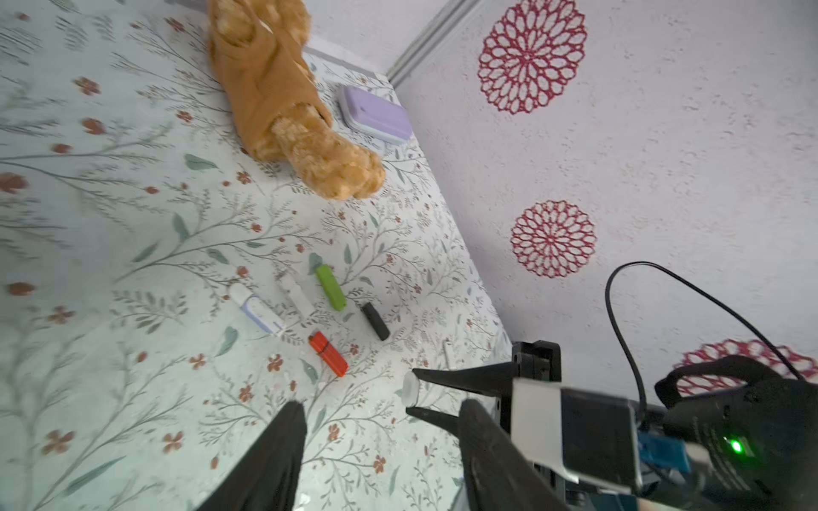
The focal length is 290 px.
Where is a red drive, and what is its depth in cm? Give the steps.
Position in the image: (325, 350)
Endpoints: (312, 334), (345, 373)
Apparent size = sqrt((345 - 312)**2 + (373 - 334)**2) = 51 px
True size ~ 5.9 cm
Distance = focal length * true size / apparent size = 290 * 5.9 / 51 = 33.5 cm
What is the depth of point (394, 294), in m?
0.471
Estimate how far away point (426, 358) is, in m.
0.468
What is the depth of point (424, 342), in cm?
47.9
